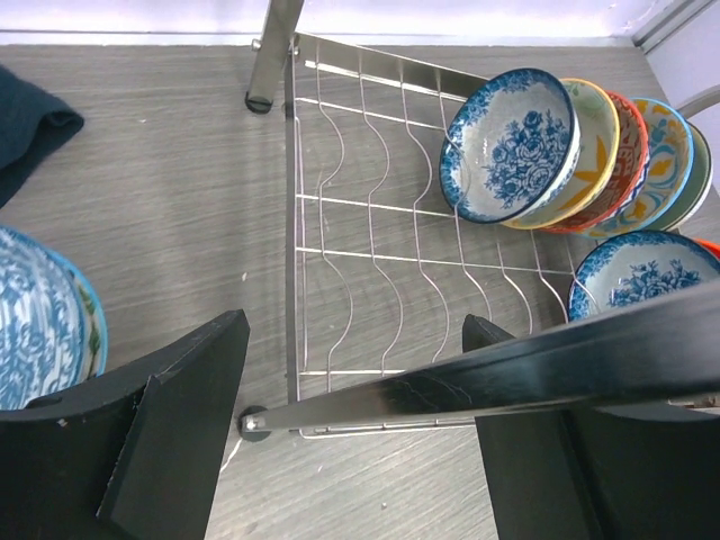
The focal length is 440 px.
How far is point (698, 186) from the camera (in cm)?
34.1
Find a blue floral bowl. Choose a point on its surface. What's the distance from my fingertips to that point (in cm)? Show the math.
Where the fingertips would meet: pixel (353, 321), depth: about 14.9 cm
Blue floral bowl: pixel (511, 146), depth: about 35.8 cm
Ahead = object depth - fingertip depth = 35.8 - 14.9 = 20.9 cm
Right of the fingertips: about 12.5 cm
Down from the fingertips: about -11.9 cm
Distance = sqrt(ahead^2 + right^2 + down^2) = sqrt(20.9^2 + 12.5^2 + (-11.9)^2) = 27.1 cm
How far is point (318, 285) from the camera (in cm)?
34.6
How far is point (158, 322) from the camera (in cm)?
29.7
